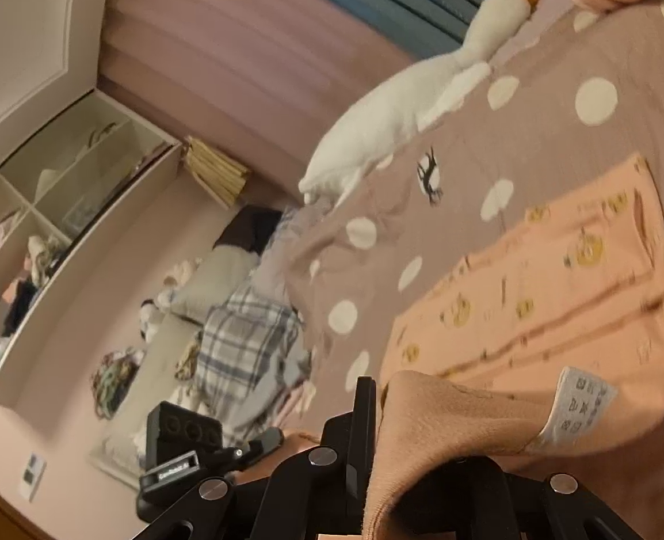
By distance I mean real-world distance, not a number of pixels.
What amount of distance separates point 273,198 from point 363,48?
985 mm

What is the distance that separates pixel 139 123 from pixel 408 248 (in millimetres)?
1819

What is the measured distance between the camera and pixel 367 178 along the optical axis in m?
0.738

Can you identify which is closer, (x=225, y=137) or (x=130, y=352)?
(x=130, y=352)

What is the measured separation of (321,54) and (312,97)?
205mm

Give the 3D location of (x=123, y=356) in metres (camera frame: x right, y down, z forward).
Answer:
(-0.898, 0.342, 1.296)

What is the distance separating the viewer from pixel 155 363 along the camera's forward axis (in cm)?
125.9

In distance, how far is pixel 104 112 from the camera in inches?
64.09

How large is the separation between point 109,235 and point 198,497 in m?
1.850

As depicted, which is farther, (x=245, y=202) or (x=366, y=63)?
(x=245, y=202)

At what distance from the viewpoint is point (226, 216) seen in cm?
190.3

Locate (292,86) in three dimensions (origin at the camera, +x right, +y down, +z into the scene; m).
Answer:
(-0.193, -0.801, 1.403)

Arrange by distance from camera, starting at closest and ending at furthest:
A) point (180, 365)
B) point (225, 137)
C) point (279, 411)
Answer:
point (279, 411), point (180, 365), point (225, 137)

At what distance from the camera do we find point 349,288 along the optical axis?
0.729 metres

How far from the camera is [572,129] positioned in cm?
33.5

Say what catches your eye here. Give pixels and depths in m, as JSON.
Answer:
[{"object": "white plush goose", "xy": [409, 90], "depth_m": 0.707}, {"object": "garment", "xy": [554, 297], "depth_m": 0.236}]

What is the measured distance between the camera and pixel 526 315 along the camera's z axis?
256mm

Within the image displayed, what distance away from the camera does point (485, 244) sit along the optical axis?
0.409 m
